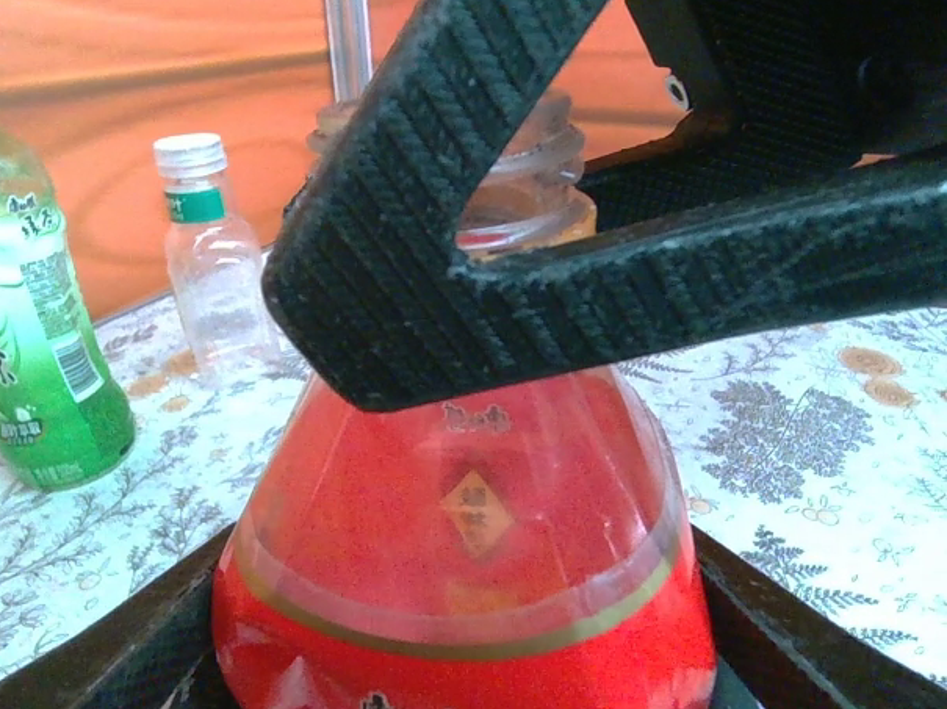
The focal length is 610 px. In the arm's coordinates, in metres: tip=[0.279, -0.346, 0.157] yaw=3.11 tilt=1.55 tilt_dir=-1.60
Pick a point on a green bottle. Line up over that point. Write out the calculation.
Green bottle: at (16, 315)
Spot straight below the gripper: (457, 551)
Offset right in the image: about -0.212 m
Offset up in the image: about 0.191 m
Image right, in the arm's axes = (cos(yaw), sin(yaw)) = (cos(3.11), sin(3.11)) = (-1.000, 0.032)
Image up, in the arm's axes = (-sin(yaw), cos(yaw)) = (-0.032, -1.000)
Move = offset right * image right + offset up * image up = -0.212 * (-1.000, 0.032) + 0.191 * (-0.032, -1.000) = (0.206, -0.198) m
New position = tip + move = (0.279, -0.346) + (0.206, -0.198) = (0.485, -0.544) m
Distance to move = sqrt(0.206^2 + (-0.198)^2) = 0.286 m
Already lined up (within 0.02 m)? 0.286 >= 0.02, so no
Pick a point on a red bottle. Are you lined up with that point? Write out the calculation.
Red bottle: at (475, 554)
Spot straight below the gripper: (457, 551)
Offset right in the image: about 0.003 m
Offset up in the image: about -0.022 m
Image right, in the arm's axes = (cos(yaw), sin(yaw)) = (cos(3.11), sin(3.11)) = (-1.000, 0.032)
Image up, in the arm's axes = (-sin(yaw), cos(yaw)) = (-0.032, -1.000)
Move = offset right * image right + offset up * image up = 0.003 * (-1.000, 0.032) + (-0.022) * (-0.032, -1.000) = (-0.002, 0.022) m
New position = tip + move = (0.279, -0.346) + (-0.002, 0.022) = (0.277, -0.324) m
Distance to move = sqrt((-0.002)^2 + 0.022^2) = 0.022 m
Lined up (within 0.02 m)? 0.022 >= 0.02, so no
